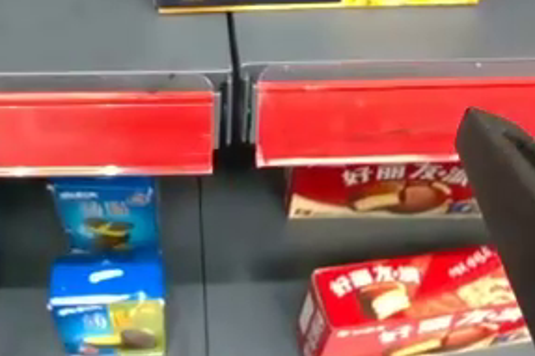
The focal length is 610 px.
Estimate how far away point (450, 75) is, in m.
0.269
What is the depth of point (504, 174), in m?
0.107
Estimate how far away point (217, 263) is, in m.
0.660
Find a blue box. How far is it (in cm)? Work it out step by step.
Position in the image: (107, 209)
Opposite edges: (61, 216), (158, 212)
Span in the image = sqrt((158 - 61)**2 + (216 - 212)**2) = 97 px
Physical span ~ 9.7 cm
Distance from the camera = focal length * physical span / span in the image = 610 * 9.7 / 97 = 61.0 cm
